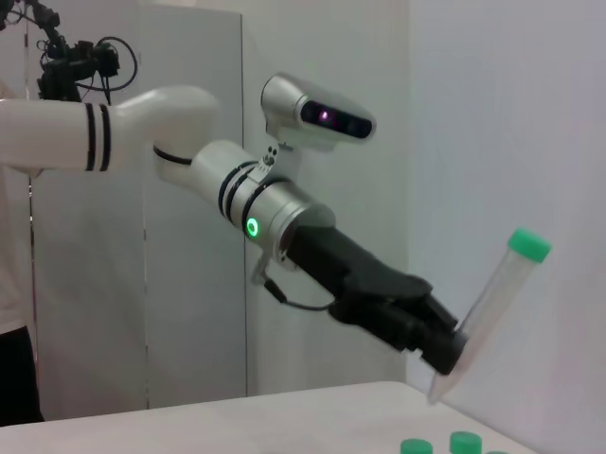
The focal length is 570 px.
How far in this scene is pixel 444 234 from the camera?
87.6cm

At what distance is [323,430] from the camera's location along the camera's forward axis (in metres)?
0.779

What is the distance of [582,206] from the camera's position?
0.634 m

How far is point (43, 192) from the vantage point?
1674 mm

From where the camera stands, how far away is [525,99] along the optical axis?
0.694 metres

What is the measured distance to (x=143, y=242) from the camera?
5.837 feet

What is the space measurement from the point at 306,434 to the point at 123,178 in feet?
3.946

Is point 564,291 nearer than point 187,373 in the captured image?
Yes

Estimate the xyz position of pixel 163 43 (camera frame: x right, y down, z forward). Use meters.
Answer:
(-0.419, -0.530, 1.656)

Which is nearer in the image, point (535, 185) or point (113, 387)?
point (535, 185)

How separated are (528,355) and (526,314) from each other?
0.167ft

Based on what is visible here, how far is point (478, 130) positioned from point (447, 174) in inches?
3.81

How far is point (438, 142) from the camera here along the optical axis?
2.852 feet

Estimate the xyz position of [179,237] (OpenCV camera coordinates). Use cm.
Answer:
(-41.0, 3.0, 181.1)

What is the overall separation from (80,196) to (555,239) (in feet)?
4.653

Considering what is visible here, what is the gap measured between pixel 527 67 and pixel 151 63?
1.230m

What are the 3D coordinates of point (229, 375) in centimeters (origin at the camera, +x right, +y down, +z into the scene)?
(-26.5, 49.2, 191.2)

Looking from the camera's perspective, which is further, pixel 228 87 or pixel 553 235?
pixel 228 87

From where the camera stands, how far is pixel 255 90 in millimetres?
1671

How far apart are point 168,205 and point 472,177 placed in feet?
3.894

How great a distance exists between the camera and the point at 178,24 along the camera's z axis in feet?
5.467
